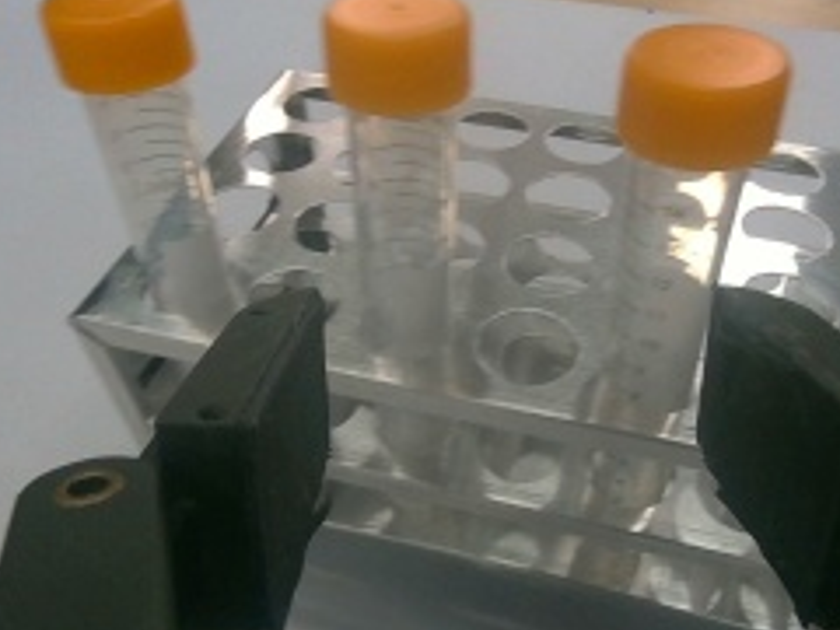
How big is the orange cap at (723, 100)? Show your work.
True span ~ 1.9 cm
Edge pixels: (624, 81), (779, 112)
Span in the image = sqrt((779 - 624)**2 + (112 - 81)**2) = 158 px
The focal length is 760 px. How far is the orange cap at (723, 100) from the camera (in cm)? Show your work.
Distance = focal length * true span / span in the image = 760 * 1.9 / 158 = 9.1 cm
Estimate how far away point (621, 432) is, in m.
0.128
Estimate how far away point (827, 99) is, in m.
0.342
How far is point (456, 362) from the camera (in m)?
0.138
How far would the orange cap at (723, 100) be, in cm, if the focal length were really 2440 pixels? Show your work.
Distance = focal length * true span / span in the image = 2440 * 1.9 / 158 = 29.3 cm
